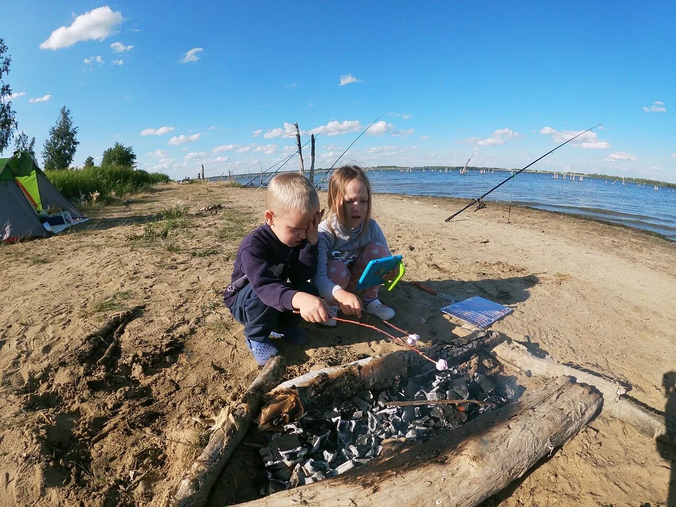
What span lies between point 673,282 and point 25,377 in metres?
7.46

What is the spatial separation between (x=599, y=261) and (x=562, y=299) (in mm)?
2524

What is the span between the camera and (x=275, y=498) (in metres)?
1.38

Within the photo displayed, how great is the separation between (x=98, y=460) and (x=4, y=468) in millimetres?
394

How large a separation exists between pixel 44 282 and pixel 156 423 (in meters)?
3.15

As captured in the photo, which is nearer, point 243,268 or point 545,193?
point 243,268

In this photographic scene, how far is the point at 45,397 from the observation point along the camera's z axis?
7.16 feet

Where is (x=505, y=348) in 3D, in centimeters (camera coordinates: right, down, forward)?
(128, 72, 265)

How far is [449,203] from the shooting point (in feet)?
48.8

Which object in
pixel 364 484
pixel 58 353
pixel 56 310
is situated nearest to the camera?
pixel 364 484

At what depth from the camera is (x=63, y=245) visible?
19.3ft

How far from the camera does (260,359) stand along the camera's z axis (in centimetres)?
253

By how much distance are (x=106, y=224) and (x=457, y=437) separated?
8597 millimetres

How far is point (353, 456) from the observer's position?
5.90 ft

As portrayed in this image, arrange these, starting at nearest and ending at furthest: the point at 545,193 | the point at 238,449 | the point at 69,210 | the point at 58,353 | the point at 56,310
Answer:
1. the point at 238,449
2. the point at 58,353
3. the point at 56,310
4. the point at 69,210
5. the point at 545,193

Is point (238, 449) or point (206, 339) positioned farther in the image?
point (206, 339)

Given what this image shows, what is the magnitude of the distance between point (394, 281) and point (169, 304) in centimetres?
225

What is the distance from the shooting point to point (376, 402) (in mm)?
2158

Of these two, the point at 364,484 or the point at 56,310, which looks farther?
the point at 56,310

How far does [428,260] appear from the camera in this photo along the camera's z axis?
536 cm

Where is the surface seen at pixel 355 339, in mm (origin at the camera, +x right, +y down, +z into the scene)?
(152, 739, 2990)

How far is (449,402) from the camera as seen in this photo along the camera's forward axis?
2.06 meters

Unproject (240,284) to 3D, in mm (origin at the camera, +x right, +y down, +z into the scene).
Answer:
(-721, 231, 2559)
